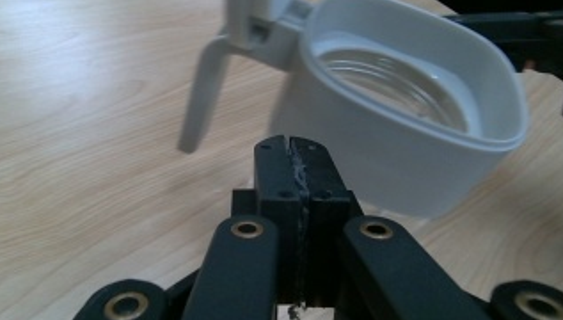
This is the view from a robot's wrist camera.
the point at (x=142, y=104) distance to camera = 9 inches
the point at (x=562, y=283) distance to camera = 9 inches
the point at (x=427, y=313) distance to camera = 2 inches
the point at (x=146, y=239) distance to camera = 7 inches
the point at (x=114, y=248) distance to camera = 7 inches
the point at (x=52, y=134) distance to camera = 8 inches
